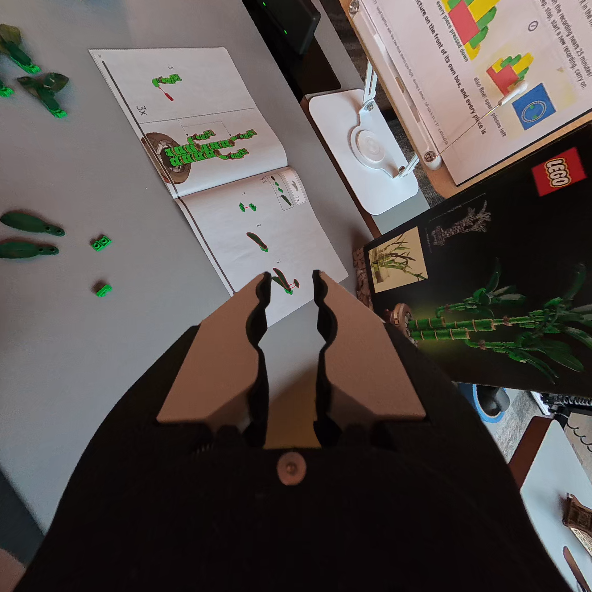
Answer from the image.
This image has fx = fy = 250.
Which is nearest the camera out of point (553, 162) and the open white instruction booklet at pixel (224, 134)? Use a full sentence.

Between point (553, 162) and the open white instruction booklet at pixel (224, 134), the one more in the foreground is point (553, 162).

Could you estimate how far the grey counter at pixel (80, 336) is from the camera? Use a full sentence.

The distance between the lens and the grey counter at pixel (80, 336) is 24 centimeters.

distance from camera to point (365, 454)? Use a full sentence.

From the look of it, point (365, 454) is 5 centimeters from the camera.

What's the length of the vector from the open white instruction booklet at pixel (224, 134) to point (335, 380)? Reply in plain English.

Straight-line distance, the open white instruction booklet at pixel (224, 134) to point (335, 380): 38 centimeters.

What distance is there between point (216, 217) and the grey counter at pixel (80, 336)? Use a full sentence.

The distance of point (216, 217) from the grey counter at pixel (80, 336) is about 19 centimeters.

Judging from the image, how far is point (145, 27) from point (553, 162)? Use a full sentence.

The direct distance between point (145, 27) and point (553, 162) works out to 48 centimeters.

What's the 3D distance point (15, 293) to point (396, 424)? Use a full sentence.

The straight-line distance between point (15, 293) and point (396, 424) is 33 centimeters.

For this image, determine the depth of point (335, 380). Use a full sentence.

The distance from the camera to point (335, 380) is 7 centimeters.

